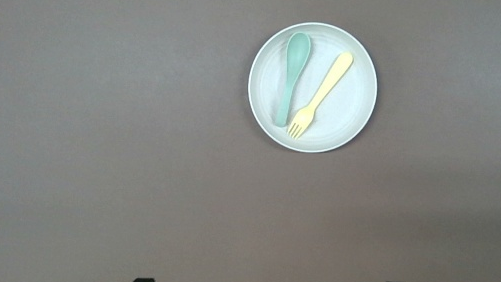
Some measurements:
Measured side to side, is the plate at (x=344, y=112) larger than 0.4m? No.
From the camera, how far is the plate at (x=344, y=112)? Estimated at 62.3cm.
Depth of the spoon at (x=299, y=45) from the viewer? It's 59.8cm away.
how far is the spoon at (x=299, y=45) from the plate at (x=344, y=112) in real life approx 12.7cm
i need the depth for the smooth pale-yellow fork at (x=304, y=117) It's about 61.7cm away.
